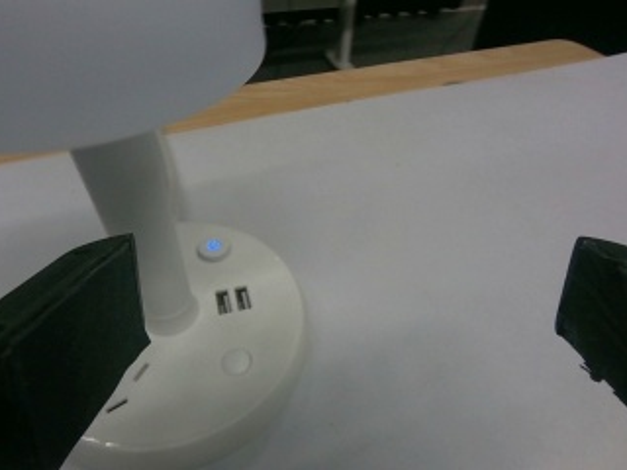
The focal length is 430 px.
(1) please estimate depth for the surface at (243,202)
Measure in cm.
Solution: Roughly 27.8cm.
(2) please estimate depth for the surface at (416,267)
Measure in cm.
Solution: Roughly 24.9cm.
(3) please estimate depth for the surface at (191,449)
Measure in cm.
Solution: Roughly 15.2cm.
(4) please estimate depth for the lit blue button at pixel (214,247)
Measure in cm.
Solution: Roughly 20.8cm.
